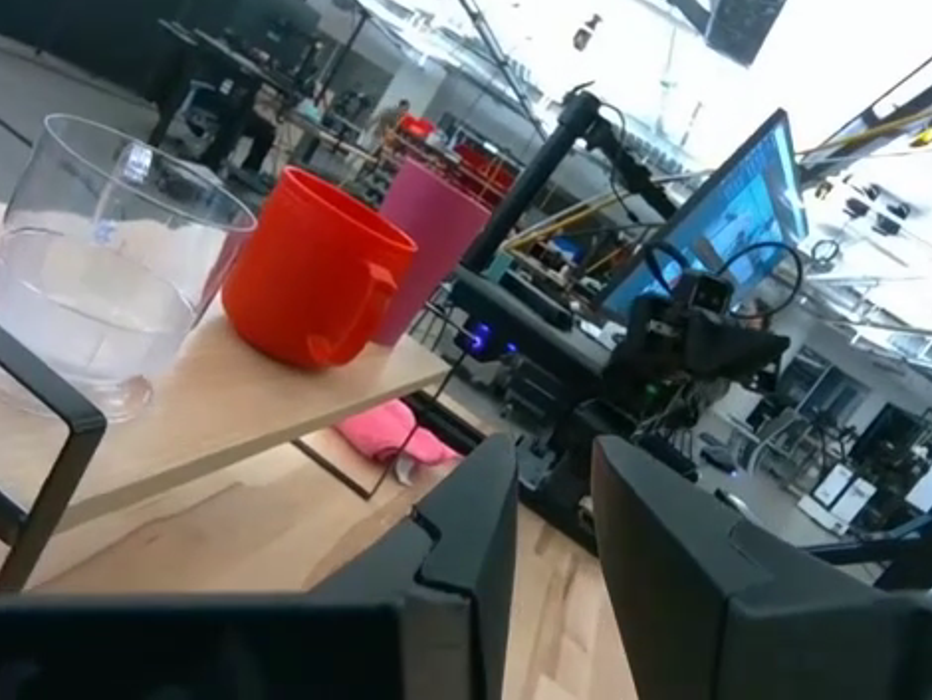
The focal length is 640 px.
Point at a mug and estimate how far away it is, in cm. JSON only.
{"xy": [324, 264], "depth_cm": 34.7}
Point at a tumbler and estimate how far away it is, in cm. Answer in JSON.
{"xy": [443, 213], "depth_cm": 49.1}
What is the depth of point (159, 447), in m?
0.249
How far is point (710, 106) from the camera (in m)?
4.776
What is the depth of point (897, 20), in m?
3.730
